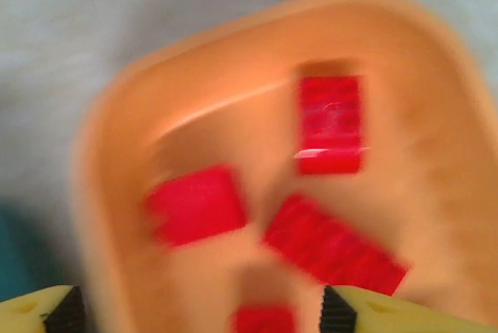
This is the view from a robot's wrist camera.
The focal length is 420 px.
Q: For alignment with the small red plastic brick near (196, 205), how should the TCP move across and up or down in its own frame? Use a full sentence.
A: The sideways and vertical offset from the gripper's axis to the small red plastic brick near (196, 205) is 0.2 centimetres to the left and 3.9 centimetres down.
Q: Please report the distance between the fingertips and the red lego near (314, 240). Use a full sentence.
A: Measured at the fingertips, my distance to the red lego near (314, 240) is 11.9 centimetres.
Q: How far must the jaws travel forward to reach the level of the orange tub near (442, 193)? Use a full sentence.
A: Counting only the direction the gripper points, the orange tub near (442, 193) is ahead of the jaw tips by 10.5 centimetres.
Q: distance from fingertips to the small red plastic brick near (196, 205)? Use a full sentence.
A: Right now, the small red plastic brick near (196, 205) is 10.7 centimetres from the gripper tips.
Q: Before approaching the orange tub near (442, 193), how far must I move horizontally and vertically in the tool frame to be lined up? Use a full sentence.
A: The sideways and vertical offset from the gripper's axis to the orange tub near (442, 193) is 11.9 centimetres to the right and 3.6 centimetres down.
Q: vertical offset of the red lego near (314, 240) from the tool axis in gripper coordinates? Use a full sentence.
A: The up/down offset of the red lego near (314, 240) from the tool axis, in the gripper frame, is 5.3 centimetres down.
